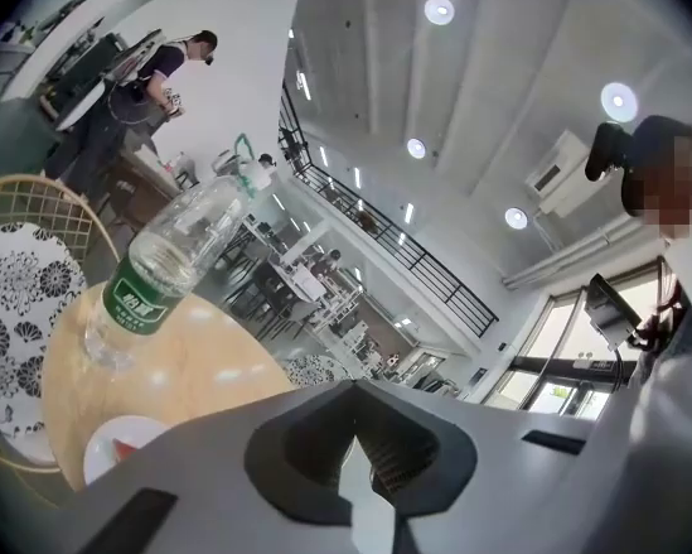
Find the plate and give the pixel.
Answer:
[111,432]

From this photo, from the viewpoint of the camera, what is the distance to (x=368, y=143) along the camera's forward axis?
16.703ft

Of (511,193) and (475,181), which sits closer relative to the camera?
(511,193)

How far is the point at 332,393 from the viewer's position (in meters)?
0.089

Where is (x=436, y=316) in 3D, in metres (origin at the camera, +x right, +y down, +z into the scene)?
(2.077, 0.887, 4.022)

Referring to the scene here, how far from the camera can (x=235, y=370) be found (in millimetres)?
381

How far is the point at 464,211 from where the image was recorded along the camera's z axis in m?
4.454

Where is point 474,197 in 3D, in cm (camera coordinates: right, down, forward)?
(334.2, -214.1, 422.6)

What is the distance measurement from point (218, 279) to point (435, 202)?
17.435 feet

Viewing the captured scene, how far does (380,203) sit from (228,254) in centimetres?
453.6

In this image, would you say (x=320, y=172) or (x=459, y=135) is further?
(x=320, y=172)

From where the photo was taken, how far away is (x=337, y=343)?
4.593m

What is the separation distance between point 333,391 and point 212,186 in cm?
21.7

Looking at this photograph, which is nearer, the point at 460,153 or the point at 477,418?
the point at 477,418

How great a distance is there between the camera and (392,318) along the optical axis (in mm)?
5071

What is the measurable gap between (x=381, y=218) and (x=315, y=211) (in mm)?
1896

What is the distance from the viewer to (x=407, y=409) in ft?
0.219

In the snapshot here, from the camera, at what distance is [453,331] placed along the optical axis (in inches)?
154.47
